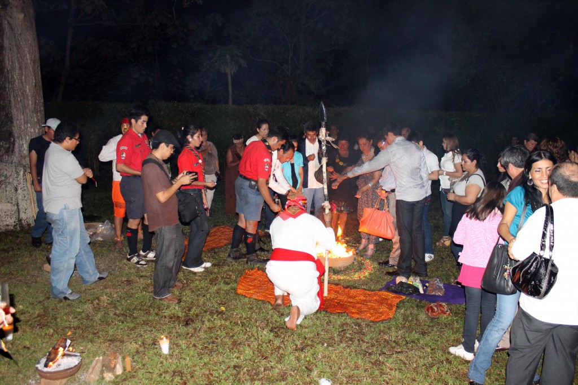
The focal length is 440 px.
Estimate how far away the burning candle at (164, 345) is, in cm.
443.4
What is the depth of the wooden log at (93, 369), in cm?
403.9
